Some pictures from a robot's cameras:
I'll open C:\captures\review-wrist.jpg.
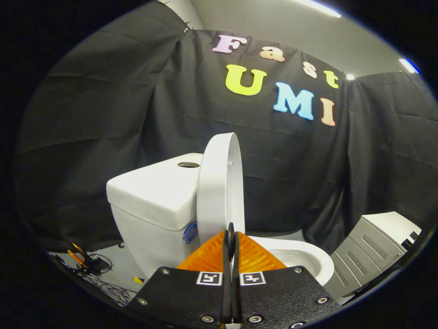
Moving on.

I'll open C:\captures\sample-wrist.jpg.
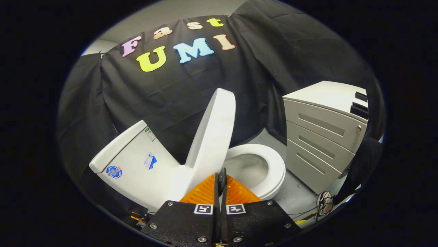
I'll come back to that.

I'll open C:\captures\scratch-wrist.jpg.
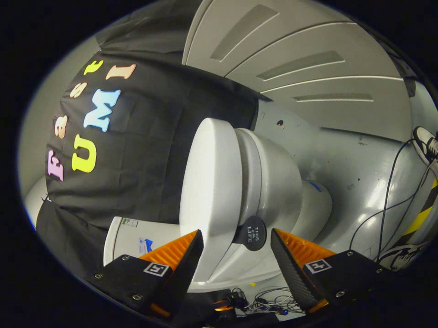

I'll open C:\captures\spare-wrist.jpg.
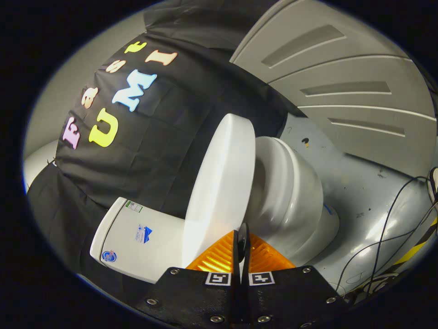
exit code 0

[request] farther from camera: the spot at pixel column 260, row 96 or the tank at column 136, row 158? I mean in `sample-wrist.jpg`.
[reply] the spot at pixel column 260, row 96
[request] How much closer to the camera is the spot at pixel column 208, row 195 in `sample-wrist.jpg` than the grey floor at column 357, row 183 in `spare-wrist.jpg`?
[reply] 0.315 meters
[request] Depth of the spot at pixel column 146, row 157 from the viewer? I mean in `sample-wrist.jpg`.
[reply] 0.336 meters
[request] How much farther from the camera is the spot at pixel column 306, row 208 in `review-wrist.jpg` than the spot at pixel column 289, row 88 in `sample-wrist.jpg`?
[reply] 0.267 meters
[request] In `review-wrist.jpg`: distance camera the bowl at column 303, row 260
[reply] 0.398 meters
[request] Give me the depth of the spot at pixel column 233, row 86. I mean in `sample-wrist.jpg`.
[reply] 1.096 meters
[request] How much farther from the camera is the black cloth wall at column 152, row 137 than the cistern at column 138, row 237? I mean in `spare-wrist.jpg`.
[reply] 0.656 meters
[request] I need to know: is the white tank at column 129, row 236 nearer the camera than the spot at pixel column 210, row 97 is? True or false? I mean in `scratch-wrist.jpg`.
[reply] true
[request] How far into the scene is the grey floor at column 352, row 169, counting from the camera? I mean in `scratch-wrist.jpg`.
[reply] 0.399 meters
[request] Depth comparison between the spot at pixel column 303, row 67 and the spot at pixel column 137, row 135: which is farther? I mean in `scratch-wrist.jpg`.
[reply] the spot at pixel column 137, row 135
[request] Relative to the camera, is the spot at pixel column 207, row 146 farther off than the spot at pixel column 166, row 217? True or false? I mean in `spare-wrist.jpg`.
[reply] true
